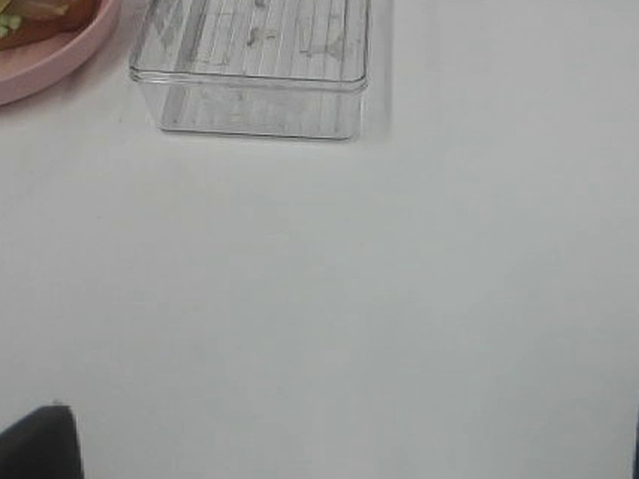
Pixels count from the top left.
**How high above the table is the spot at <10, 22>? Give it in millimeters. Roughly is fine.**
About 20 mm

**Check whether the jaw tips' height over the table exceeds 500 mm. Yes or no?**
No

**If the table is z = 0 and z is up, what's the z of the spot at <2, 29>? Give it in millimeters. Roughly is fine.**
About 18 mm

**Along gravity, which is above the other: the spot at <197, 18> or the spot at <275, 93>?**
The spot at <275, 93>

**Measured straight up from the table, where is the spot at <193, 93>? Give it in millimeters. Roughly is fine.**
About 32 mm

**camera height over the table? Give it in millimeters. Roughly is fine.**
About 327 mm

